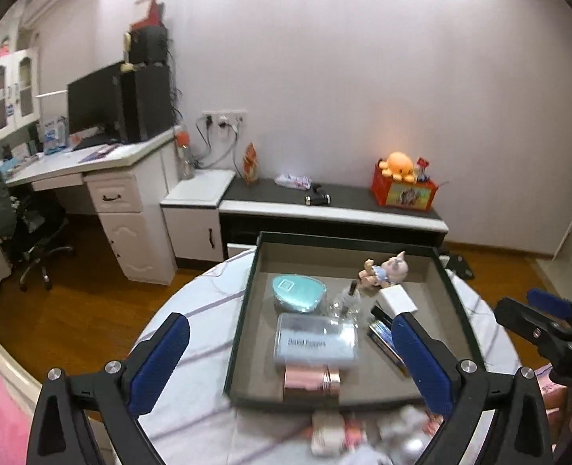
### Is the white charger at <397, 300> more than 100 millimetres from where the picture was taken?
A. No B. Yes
B

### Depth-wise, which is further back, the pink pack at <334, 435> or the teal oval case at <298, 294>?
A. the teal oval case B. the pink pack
A

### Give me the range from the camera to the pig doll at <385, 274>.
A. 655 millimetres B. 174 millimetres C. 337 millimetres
C

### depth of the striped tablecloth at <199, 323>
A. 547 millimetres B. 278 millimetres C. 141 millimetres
B

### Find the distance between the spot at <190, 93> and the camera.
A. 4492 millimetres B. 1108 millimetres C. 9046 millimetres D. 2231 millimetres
B

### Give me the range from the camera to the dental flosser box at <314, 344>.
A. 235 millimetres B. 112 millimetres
A

